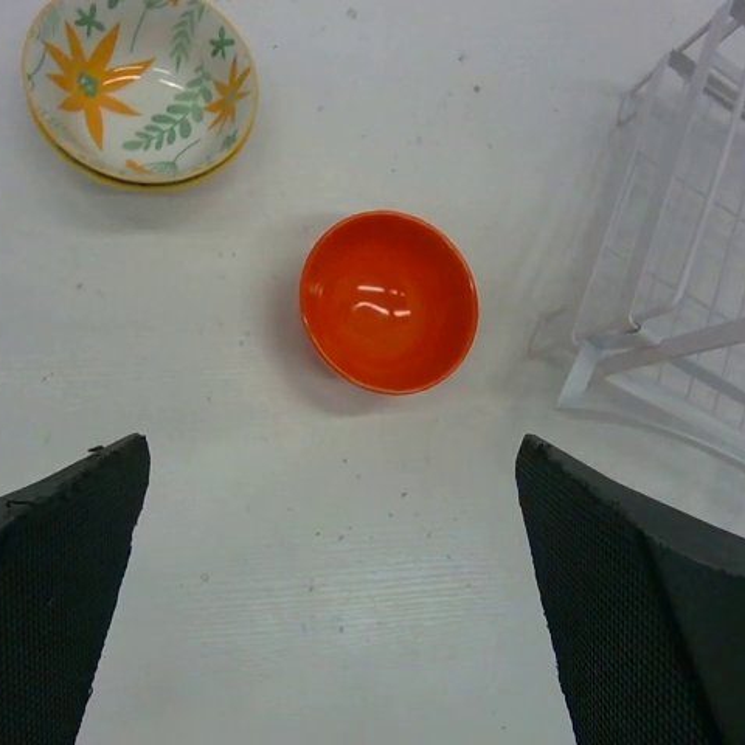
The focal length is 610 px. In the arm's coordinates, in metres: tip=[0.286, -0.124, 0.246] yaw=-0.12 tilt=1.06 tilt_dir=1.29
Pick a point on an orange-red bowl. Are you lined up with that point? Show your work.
Orange-red bowl: pixel (388, 291)
Going straight down, the gripper lands at: (234, 490)
Error right in the image ≈ 0.091 m
Error up in the image ≈ 0.127 m
Image right, in the arm's axes = (cos(yaw), sin(yaw)) = (cos(-0.12), sin(-0.12)) = (0.993, -0.120)
Image up, in the arm's axes = (-sin(yaw), cos(yaw)) = (0.120, 0.993)
Move = error right · image right + error up · image up = 0.091 · (0.993, -0.120) + 0.127 · (0.120, 0.993) = (0.106, 0.115) m
New position = tip + move = (0.286, -0.124) + (0.106, 0.115) = (0.392, -0.009) m
Distance to move = √(0.106² + 0.115²) = 0.156 m
Lined up (within 0.02 m)? 0.156 ≥ 0.02, so no
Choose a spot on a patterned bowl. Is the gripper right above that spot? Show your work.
Patterned bowl: pixel (140, 86)
Going straight down, the gripper lands at: (234, 490)
Error right in the image ≈ -0.070 m
Error up in the image ≈ 0.242 m
Image right, in the arm's axes = (cos(yaw), sin(yaw)) = (cos(-0.12), sin(-0.12)) = (0.993, -0.120)
Image up, in the arm's axes = (-sin(yaw), cos(yaw)) = (0.120, 0.993)
Move = error right · image right + error up · image up = -0.070 · (0.993, -0.120) + 0.242 · (0.120, 0.993) = (-0.040, 0.249) m
New position = tip + move = (0.286, -0.124) + (-0.040, 0.249) = (0.246, 0.125) m
Distance to move = √((-0.040)² + 0.249²) = 0.252 m
Lined up (within 0.02 m)? 0.252 ≥ 0.02, so no
